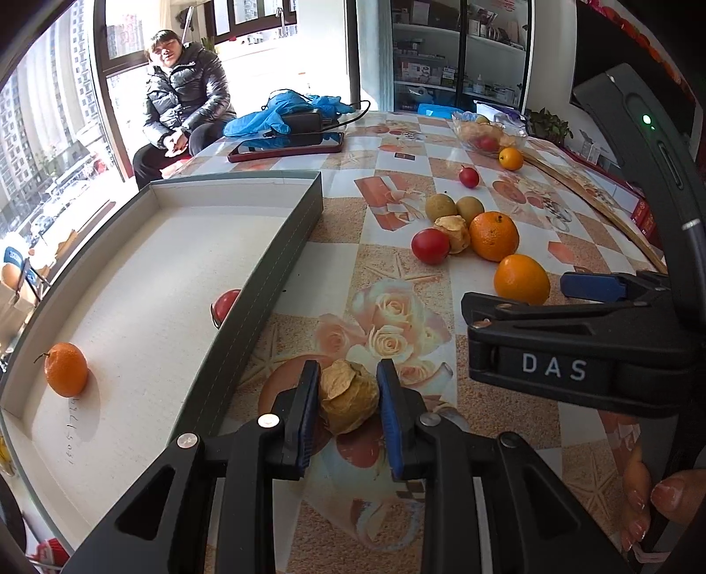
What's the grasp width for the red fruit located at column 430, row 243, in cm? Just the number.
2.4
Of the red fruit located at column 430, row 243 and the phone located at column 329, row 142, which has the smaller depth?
red fruit
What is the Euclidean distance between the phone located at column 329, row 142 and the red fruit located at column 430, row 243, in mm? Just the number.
250
